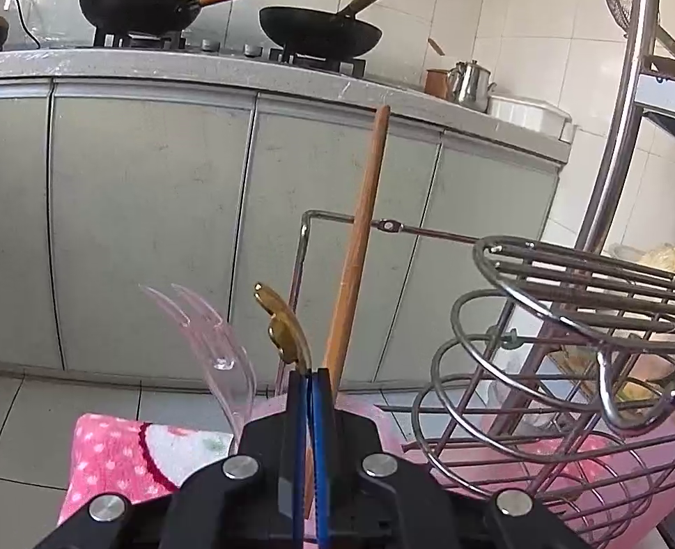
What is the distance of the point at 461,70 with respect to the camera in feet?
3.487

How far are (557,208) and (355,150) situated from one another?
0.579 m

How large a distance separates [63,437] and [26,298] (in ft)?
1.054

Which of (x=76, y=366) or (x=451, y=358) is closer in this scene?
(x=76, y=366)

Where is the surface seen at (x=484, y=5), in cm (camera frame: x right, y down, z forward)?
(54.7, -96.7, 126.5)

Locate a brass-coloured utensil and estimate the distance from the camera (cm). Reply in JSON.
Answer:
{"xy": [283, 329], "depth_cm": 12.2}

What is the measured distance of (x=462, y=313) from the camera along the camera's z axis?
1110mm

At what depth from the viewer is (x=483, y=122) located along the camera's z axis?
0.869 metres

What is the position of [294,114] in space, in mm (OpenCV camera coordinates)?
(-79, -301, 766)

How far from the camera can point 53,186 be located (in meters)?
0.685

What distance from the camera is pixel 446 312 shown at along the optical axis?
3.577 feet

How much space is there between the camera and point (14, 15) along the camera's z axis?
860mm

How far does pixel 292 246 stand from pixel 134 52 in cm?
50.3

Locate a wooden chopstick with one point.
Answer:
(359, 235)

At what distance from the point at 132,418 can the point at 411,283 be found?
2.413 feet

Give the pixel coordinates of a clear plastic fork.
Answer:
[216,354]

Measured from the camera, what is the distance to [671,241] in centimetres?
67.9

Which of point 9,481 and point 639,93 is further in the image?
point 9,481

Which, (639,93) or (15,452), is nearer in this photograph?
(639,93)

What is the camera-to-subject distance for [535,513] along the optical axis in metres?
0.064
